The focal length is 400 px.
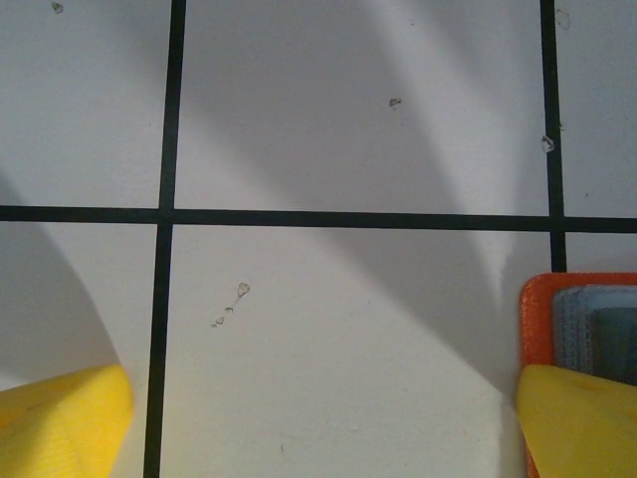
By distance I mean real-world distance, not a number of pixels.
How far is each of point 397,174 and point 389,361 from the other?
47mm

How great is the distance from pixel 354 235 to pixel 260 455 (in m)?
0.058

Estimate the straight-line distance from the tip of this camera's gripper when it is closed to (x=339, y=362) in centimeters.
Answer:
0.7

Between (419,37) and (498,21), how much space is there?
0.87 inches

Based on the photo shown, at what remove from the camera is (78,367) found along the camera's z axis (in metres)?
0.095

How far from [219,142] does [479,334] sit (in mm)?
81

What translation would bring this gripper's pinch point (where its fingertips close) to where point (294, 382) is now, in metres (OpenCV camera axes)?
(-0.007, 0.000, 0.002)

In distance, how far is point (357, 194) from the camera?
0.329ft

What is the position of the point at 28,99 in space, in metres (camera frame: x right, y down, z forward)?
(-0.076, -0.037, 0.102)

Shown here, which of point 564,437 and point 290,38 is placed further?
point 290,38

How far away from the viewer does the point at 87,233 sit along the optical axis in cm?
9.9

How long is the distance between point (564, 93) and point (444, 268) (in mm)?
57

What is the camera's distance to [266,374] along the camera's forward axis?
0.096 meters

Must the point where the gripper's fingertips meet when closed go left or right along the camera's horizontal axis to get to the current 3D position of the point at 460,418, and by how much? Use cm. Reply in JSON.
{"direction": "right", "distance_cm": 3.3}

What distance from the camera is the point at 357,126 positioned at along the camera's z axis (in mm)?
102

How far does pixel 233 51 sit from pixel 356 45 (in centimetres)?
3.3

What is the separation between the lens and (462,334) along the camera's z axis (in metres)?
0.097

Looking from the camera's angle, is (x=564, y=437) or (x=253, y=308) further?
(x=253, y=308)

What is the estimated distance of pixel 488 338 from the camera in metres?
0.097

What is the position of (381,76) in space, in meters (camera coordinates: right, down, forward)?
(0.017, -0.044, 0.103)

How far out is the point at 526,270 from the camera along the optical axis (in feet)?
0.324

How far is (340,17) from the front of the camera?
105 millimetres

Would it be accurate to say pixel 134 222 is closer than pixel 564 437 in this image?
No

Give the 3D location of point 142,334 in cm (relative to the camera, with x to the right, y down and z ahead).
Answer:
(-4.3, 2.3, 9.6)
